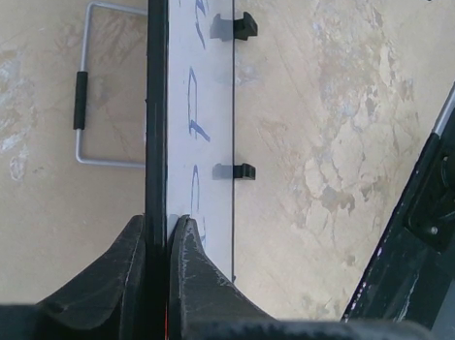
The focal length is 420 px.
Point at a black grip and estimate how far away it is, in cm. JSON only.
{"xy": [80, 112], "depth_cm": 37.8}
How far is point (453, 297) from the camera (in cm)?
51.1
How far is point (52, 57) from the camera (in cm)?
37.7
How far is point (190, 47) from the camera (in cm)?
15.3
